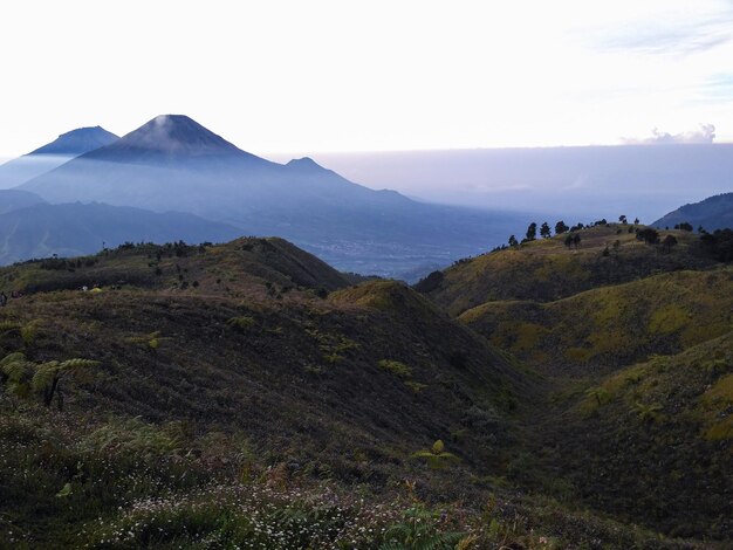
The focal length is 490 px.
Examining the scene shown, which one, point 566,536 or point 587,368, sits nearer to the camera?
point 566,536

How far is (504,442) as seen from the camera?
25.3 m

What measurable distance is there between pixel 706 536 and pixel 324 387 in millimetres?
15301

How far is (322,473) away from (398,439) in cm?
904

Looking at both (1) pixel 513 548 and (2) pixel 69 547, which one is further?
(1) pixel 513 548

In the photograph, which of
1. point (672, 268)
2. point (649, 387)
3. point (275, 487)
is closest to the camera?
point (275, 487)

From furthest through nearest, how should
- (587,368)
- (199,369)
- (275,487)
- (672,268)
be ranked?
1. (672,268)
2. (587,368)
3. (199,369)
4. (275,487)

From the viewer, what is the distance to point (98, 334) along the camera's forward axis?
18.2 metres

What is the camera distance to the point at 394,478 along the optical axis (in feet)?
42.6

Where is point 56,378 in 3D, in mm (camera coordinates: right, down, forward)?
(-7316, 2448, 11672)

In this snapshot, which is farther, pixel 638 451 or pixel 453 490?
pixel 638 451

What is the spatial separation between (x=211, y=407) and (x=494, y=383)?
24.3 metres

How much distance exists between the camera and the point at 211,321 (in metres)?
25.0

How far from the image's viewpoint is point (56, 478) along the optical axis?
7363mm

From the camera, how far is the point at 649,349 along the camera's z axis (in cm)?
4788

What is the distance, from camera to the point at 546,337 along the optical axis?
5581cm

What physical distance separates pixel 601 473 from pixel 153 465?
1941cm

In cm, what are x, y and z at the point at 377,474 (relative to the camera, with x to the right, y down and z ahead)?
(30, 532, 1317)

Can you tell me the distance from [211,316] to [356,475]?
1504cm

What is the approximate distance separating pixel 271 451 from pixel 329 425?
16.8 ft

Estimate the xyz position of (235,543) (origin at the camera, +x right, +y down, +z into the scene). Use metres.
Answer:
(-1.64, 3.38, 6.22)

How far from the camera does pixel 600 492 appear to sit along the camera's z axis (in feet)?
65.8

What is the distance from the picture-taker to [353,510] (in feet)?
24.4
